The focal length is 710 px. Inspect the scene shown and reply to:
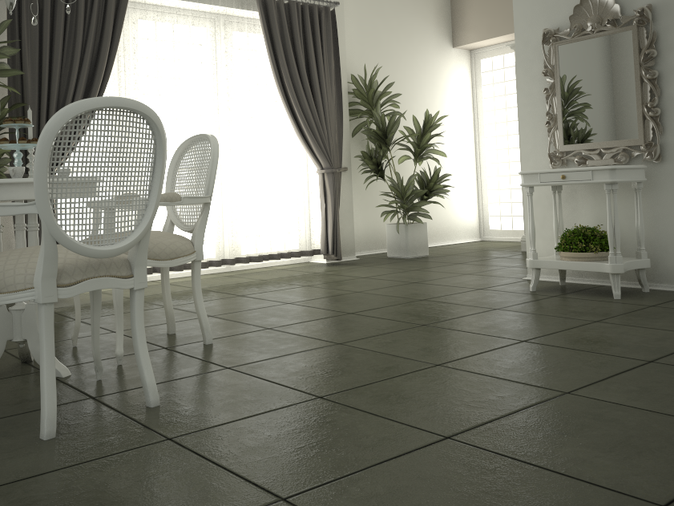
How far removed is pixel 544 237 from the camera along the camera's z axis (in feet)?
17.4

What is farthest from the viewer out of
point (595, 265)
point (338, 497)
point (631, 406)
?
point (595, 265)

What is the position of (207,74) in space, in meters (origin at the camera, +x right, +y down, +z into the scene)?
(-1.18, -1.62, 6.26)

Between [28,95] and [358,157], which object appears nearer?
[28,95]

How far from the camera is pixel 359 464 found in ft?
6.40

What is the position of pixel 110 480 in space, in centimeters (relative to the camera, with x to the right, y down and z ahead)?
(-59, 59, 190)

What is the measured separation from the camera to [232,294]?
5252 millimetres

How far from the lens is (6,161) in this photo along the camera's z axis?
15.4 ft

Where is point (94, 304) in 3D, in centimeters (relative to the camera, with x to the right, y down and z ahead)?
(-98, 21, 287)

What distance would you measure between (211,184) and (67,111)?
1.39m

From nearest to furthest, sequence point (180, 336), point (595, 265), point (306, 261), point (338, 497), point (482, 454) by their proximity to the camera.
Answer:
point (338, 497) < point (482, 454) < point (180, 336) < point (595, 265) < point (306, 261)

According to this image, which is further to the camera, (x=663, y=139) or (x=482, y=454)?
(x=663, y=139)

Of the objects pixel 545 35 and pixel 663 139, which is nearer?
pixel 663 139

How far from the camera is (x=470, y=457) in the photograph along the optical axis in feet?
6.48

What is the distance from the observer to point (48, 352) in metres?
2.25

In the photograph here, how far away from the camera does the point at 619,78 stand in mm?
4666

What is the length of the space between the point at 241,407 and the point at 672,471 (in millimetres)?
1316

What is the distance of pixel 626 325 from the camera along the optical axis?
362 centimetres

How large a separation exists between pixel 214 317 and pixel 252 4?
3.55 m

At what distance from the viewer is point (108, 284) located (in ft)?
7.84

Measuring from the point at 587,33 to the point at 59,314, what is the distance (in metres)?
4.03

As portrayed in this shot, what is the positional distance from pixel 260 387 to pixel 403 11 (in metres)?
6.64

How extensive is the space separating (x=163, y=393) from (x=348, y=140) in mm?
5087
